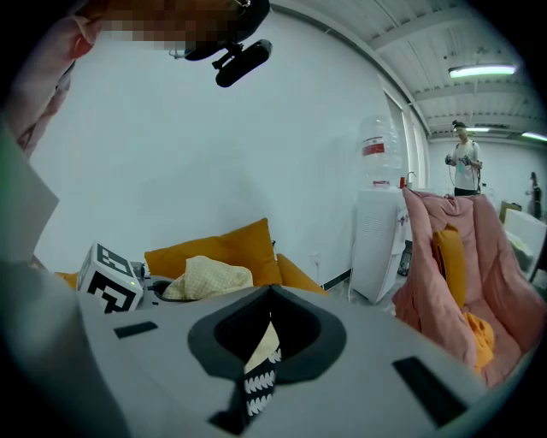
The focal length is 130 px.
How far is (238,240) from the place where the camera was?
46.2cm

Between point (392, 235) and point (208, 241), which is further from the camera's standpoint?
point (392, 235)

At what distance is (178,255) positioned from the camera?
0.403 meters

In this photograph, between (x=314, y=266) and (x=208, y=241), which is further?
(x=314, y=266)

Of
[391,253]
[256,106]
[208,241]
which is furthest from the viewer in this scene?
[391,253]

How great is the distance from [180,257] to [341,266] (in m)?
1.117

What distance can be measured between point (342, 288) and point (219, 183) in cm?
120.1

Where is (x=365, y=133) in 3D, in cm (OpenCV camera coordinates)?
(59.1, -55.8, 63.8)

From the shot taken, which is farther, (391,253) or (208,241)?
(391,253)

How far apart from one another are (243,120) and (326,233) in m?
0.826

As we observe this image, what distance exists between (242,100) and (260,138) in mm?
222

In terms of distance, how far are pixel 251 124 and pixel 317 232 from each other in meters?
0.719

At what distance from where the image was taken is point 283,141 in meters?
0.614

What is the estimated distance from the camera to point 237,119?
0.510m

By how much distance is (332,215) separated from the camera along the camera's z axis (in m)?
0.828

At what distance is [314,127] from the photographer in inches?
26.15

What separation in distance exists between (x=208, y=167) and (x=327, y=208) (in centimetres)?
71.5

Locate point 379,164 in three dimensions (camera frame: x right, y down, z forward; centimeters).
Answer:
(63.1, -32.6, 60.8)

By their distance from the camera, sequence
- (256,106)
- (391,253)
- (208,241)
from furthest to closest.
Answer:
(391,253)
(256,106)
(208,241)

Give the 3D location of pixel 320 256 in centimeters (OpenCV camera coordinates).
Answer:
(33.3, 25.9, 86.3)

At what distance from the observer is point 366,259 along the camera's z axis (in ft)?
2.580

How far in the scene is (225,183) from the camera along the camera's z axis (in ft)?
1.815

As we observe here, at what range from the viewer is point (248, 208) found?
2.015 ft
